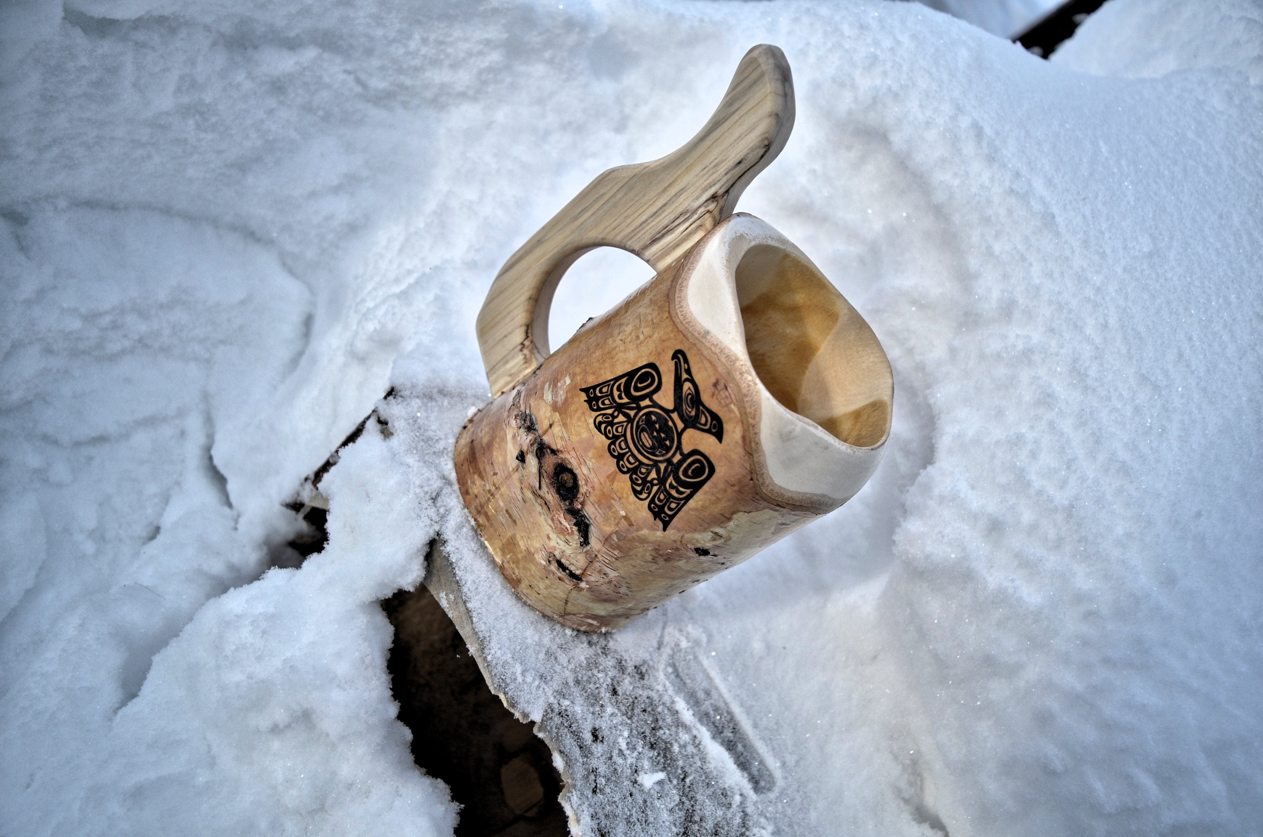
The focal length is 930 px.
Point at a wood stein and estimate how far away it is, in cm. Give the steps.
Location: (668, 383)
Endpoints: (562, 621), (784, 60)
Size in pixels = √((784 - 562)² + (621 - 60)²) = 603 px
Real size ≈ 19.5 cm
Distance from the camera = focal length × real size / size in pixels = 930 × 19.5 / 603 = 30.1 cm
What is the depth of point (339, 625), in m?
0.367
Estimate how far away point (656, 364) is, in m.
0.279
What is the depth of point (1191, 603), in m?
0.350
